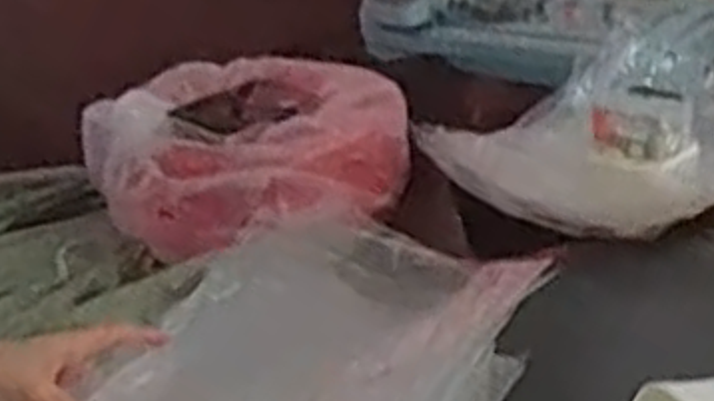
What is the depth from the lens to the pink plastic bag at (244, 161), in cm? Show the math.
Opposite edges: (93, 183), (408, 109)
Real span across the line of sight ≈ 32.8 cm
Apparent span = √((408 − 93)² + (183 − 109)²) = 324 px
Focal length ≈ 1230 px
Distance = focal length × real span ÷ apparent span = 1230 × 32.8 ÷ 324 = 124.5 cm
